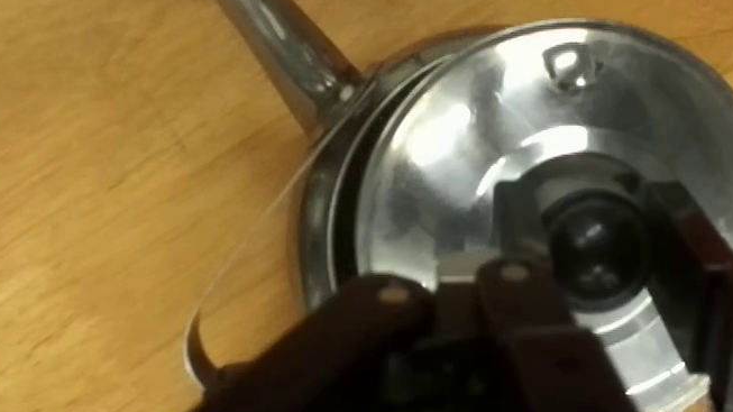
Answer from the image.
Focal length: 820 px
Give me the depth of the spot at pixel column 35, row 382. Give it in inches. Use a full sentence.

Along the camera's viewing axis, the spot at pixel column 35, row 382 is 10.0 inches out.

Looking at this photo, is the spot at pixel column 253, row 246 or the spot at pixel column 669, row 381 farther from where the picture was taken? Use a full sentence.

Of the spot at pixel column 253, row 246 and the spot at pixel column 669, row 381, the camera is farther from the spot at pixel column 253, row 246.

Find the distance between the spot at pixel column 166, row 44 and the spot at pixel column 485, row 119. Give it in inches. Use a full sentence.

A straight line from the spot at pixel column 166, row 44 to the spot at pixel column 485, row 119 would be 4.9 inches long.

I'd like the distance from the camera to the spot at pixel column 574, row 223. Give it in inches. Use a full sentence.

Measured from the camera, the spot at pixel column 574, row 223 is 6.3 inches away.

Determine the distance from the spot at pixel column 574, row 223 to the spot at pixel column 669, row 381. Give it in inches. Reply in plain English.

Straight-line distance, the spot at pixel column 574, row 223 to the spot at pixel column 669, row 381: 1.7 inches.

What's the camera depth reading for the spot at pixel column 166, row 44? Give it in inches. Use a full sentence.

The distance between the lens and the spot at pixel column 166, row 44 is 10.2 inches.

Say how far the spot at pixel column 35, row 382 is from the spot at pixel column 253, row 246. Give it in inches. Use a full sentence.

The actual distance between the spot at pixel column 35, row 382 and the spot at pixel column 253, row 246 is close to 2.8 inches.

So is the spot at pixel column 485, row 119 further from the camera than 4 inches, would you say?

Yes.

